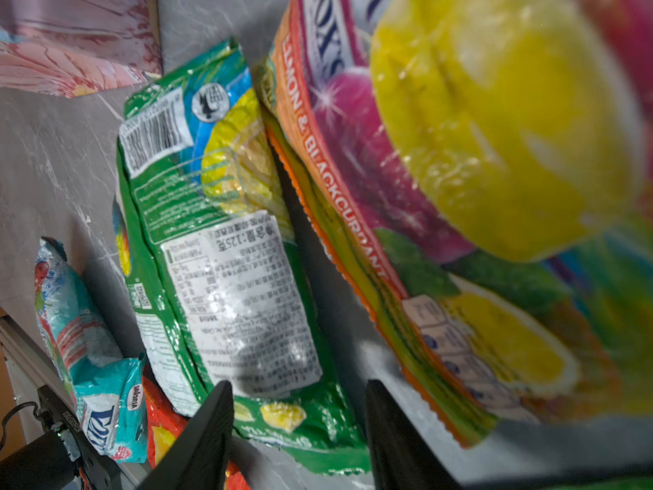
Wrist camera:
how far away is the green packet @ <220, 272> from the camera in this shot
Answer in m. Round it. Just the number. 0.09
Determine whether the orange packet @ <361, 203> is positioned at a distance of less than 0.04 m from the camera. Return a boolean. False
